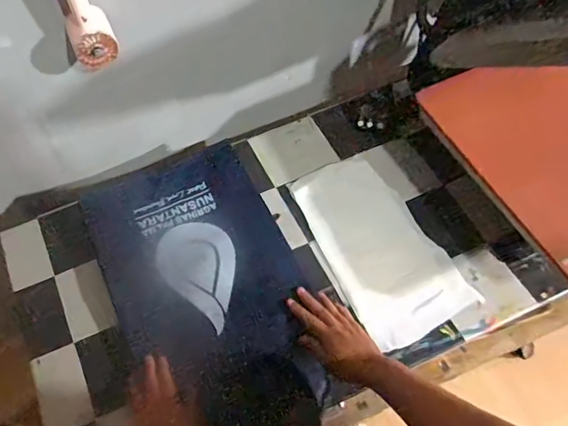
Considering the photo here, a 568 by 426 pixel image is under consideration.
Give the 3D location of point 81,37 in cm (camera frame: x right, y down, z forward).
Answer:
(-27.7, -23.9, 60.2)

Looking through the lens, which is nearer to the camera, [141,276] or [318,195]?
[141,276]

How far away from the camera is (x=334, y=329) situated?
0.661 m

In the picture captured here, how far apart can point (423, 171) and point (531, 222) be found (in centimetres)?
49.1

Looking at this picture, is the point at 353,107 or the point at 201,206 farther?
the point at 353,107

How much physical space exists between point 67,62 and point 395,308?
641 mm

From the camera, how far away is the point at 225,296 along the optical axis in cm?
71.1

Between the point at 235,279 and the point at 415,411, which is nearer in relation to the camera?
the point at 415,411

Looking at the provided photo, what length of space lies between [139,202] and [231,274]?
0.707 feet

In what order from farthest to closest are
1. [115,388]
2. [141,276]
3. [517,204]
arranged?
[517,204] > [141,276] > [115,388]

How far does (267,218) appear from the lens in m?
0.786

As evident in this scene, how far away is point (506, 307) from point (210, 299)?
0.467 metres

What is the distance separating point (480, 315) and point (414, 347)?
0.125 meters

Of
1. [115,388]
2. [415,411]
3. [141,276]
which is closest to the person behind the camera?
[415,411]

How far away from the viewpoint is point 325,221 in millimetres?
812

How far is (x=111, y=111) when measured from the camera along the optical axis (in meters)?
0.778

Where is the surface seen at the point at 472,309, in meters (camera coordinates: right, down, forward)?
(0.297, 0.158, 0.757)

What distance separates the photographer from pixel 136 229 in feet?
2.492

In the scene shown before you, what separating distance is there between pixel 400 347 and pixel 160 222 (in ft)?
1.459

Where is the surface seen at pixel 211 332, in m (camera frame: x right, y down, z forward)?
(-0.113, 0.186, 0.673)

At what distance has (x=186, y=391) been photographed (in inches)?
24.91

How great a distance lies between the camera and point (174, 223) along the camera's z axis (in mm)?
775

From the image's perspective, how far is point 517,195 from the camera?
1.199 metres
